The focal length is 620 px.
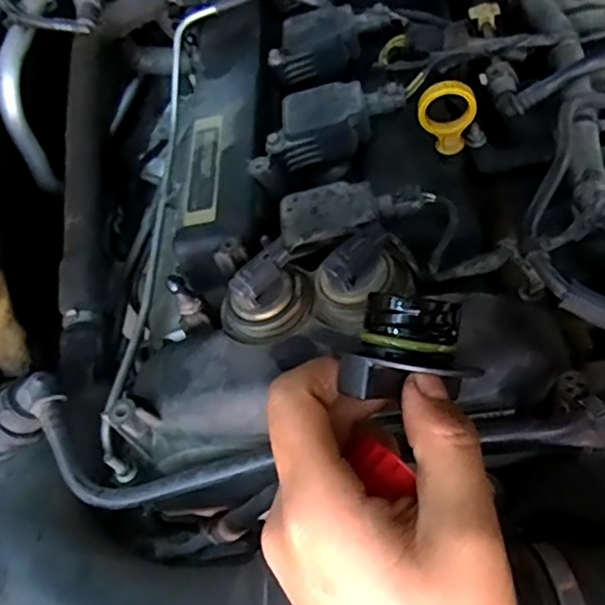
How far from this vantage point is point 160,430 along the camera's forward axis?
31.2cm

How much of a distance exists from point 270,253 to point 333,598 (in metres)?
0.169

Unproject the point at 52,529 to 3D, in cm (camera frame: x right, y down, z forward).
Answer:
(-11.9, 10.8, 29.3)

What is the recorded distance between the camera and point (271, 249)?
30.7 cm

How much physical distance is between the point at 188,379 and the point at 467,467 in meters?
0.165

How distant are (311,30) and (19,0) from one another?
0.790 ft

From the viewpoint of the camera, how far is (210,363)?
312 millimetres

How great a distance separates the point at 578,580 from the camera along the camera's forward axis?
25.0 cm

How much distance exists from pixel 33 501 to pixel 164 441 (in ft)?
0.233

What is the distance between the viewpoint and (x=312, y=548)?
18.1 cm

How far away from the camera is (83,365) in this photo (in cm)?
43.0

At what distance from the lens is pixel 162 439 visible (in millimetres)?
313

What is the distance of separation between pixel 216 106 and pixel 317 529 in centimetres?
32.5

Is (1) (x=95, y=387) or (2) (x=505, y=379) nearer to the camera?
(2) (x=505, y=379)

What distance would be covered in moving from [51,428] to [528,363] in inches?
9.20

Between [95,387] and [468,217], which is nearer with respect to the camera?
[468,217]

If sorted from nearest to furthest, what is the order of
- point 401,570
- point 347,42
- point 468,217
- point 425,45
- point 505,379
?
point 401,570 < point 505,379 < point 468,217 < point 425,45 < point 347,42

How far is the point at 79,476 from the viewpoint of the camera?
298 millimetres

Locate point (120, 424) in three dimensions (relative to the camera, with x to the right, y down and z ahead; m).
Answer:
(-0.089, 0.059, 0.301)

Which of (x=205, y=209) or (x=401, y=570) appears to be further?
(x=205, y=209)

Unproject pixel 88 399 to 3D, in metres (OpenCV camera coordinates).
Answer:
(-0.144, 0.065, 0.415)

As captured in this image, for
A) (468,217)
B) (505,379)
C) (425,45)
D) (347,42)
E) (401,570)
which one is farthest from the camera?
(347,42)

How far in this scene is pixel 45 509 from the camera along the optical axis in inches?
11.95
